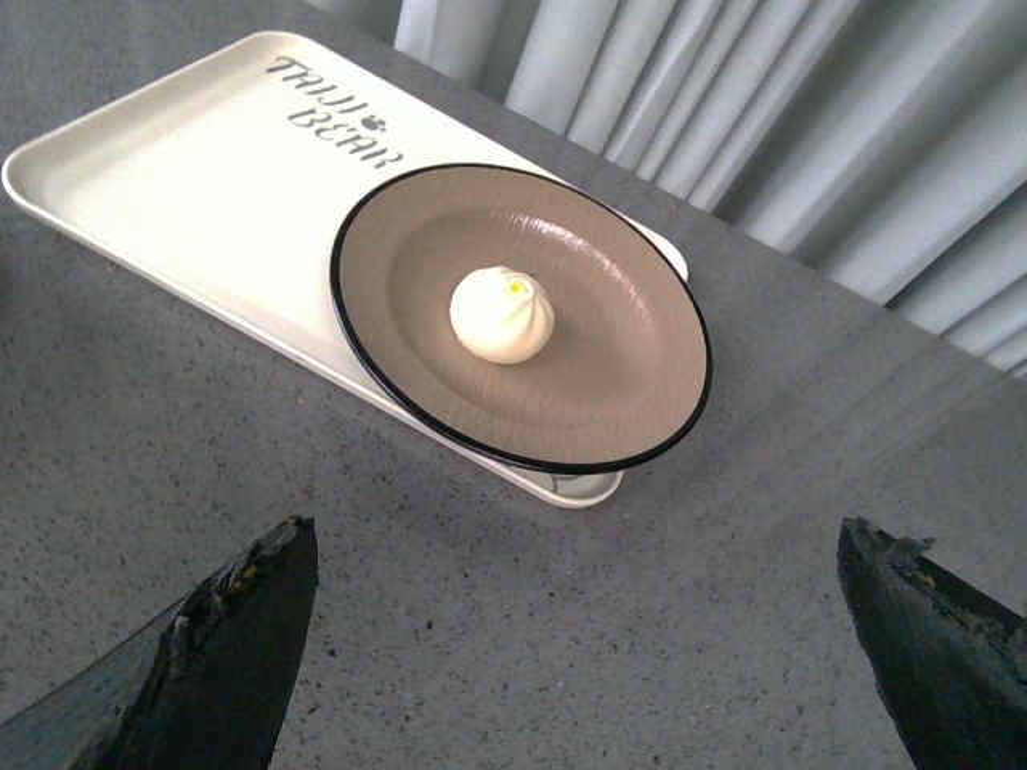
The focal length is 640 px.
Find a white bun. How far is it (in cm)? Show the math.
Position in the image: (501, 315)
Endpoints: (451, 299), (551, 332)
Apparent span = sqrt((551 - 451)^2 + (332 - 299)^2) = 105 px
Real span ≈ 5.7 cm
Depth = focal length * real span / apparent span = 640 * 5.7 / 105 = 34.7 cm
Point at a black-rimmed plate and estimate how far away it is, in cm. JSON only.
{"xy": [610, 387], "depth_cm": 36.4}
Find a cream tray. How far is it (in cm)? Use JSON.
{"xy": [178, 169], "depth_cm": 39.8}
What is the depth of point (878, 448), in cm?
44.5
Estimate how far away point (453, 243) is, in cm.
38.7
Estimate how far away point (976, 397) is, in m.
0.518
